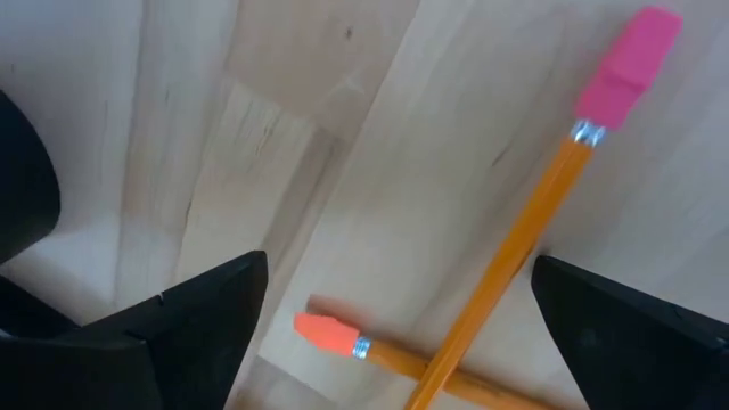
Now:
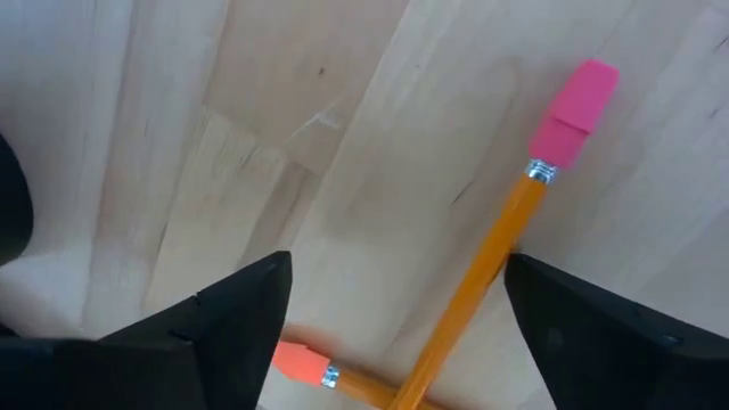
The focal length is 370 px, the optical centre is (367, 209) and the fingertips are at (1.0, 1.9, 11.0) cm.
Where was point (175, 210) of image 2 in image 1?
[200, 184]
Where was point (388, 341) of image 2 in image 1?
[418, 312]
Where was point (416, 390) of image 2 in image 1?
[448, 359]
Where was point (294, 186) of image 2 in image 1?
[321, 159]
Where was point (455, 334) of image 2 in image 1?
[487, 308]
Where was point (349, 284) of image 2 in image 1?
[377, 258]
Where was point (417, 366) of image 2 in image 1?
[449, 337]
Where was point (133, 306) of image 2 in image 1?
[163, 281]
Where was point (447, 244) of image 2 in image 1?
[478, 219]
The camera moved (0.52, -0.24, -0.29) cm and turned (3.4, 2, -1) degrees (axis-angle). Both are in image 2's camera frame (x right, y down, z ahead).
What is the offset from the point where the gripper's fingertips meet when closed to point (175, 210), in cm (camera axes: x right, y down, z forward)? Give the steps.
Match in image 1: (200, 184)
Lens distortion: small
Without the rotation = (200, 184) rotated by (-3.4, -2, 1) degrees = (185, 203)
Disparity in x = 185 - 175 = 10 px
Pixels from centre = 185 - 367 = -182 px
Depth = (focal length * move right - pixels from centre * move ahead) / disparity = (370 * 0.52 - (-182) * (-0.29)) / 10 = (192.4 - 52.78) / 10 = 139.62 / 10 = 14.0 cm
Right of the camera = (x - centre x) * depth / focal length = (175 - 367) * 14.0 / 370 = -7.3 cm
Down from the camera = (y - centre y) * depth / focal length = (210 - 209) * 14.0 / 370 = 0.0 cm
Offset = (right, down, depth) - fingertips = (-7.3, 0.0, 14.0) - (1.0, 1.9, 11.0) = (-8.3, -1.9, 3.0) cm
Would the fingertips close on that exact spot? no
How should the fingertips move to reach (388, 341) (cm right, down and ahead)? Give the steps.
Match in image 1: (418, 312)
Lens distortion: small
Without the rotation = (418, 312) rotated by (-3.4, -2, 1) degrees = (404, 336)
Disparity in x = 404 - 388 = 16 px
Pixels from centre = 404 - 367 = 37 px
Depth = (focal length * move right - pixels from centre * move ahead) / disparity = (370 * 0.52 - 37 * (-0.29)) / 16 = (192.4 - (-10.73)) / 16 = 203.13 / 16 = 12.7 cm
Right of the camera = (x - centre x) * depth / focal length = (388 - 367) * 12.7 / 370 = 0.7 cm
Down from the camera = (y - centre y) * depth / focal length = (341 - 209) * 12.7 / 370 = 4.5 cm
Offset = (right, down, depth) - fingertips = (0.7, 4.5, 12.7) - (1.0, 1.9, 11.0) = (-0.3, 2.6, 1.7) cm
Would the fingertips close on that exact spot? no
